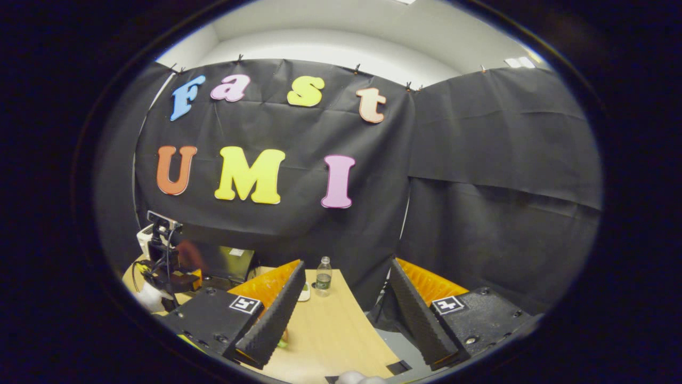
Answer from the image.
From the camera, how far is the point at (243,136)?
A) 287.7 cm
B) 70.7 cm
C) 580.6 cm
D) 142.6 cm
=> B)
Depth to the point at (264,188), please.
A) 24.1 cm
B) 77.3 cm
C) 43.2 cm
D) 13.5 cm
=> B)
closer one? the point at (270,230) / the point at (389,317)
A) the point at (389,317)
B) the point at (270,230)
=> B)
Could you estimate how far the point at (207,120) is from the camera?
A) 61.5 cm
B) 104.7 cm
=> A)
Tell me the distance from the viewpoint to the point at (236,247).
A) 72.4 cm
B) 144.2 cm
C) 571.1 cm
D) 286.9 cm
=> A)
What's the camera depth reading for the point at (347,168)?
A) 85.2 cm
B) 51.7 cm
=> A)
